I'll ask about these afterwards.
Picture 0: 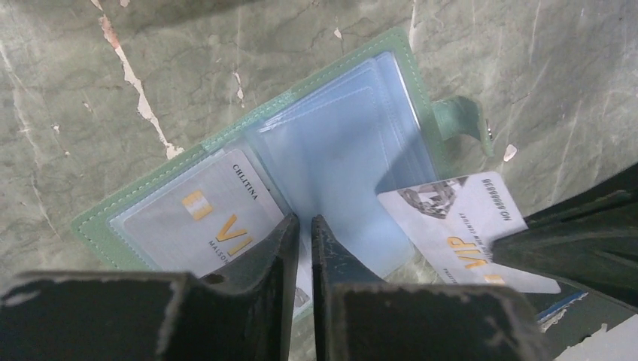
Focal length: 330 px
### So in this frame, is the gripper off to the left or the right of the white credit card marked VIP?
left

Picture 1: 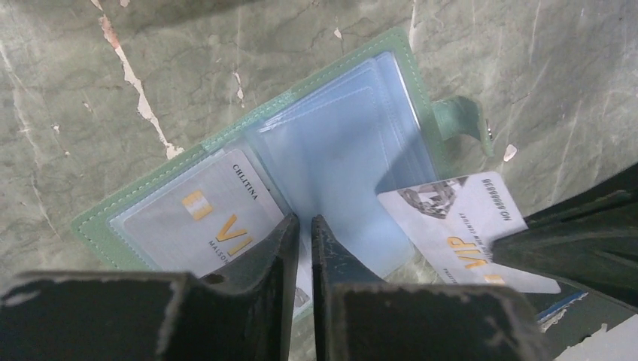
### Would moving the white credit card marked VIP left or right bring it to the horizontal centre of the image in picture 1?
left

